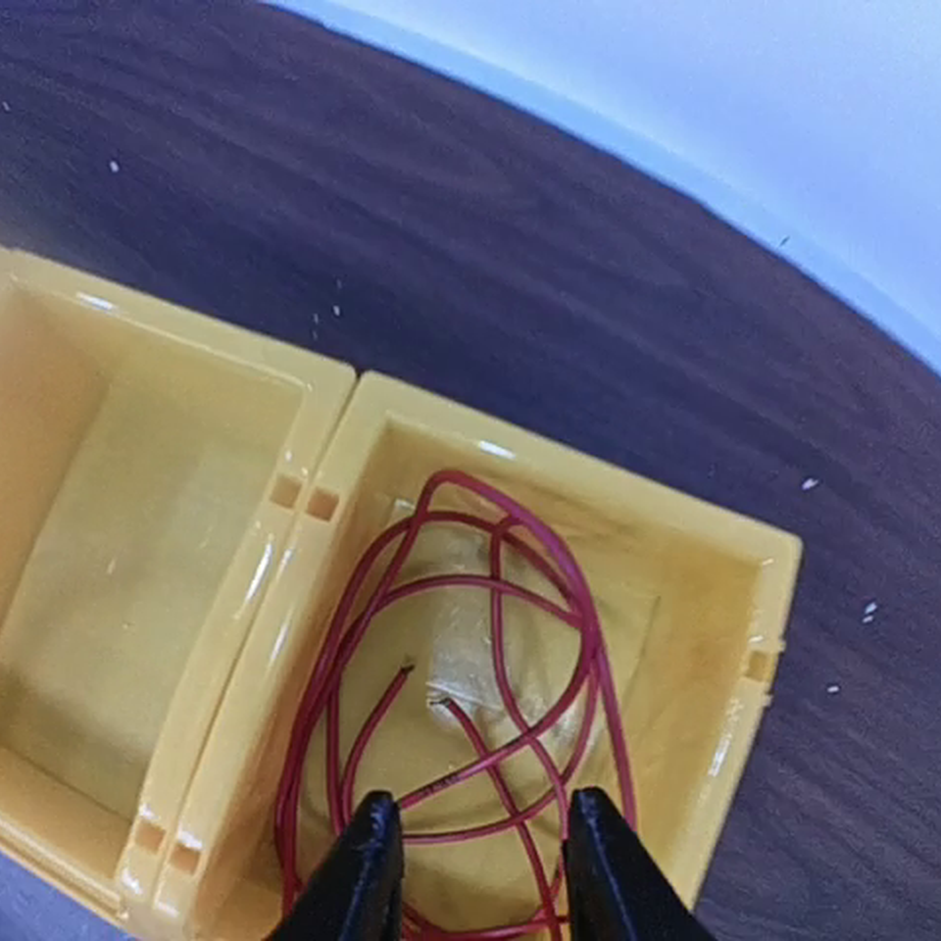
Forward gap along the gripper's pointing direction between gripper tips and the yellow divided tray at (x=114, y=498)?
a. 326 mm
b. 207 mm
c. 131 mm
d. 83 mm
c

How far does the yellow divided tray sit to either side of the jaws?
a. 132 mm to the right
b. 132 mm to the left
b

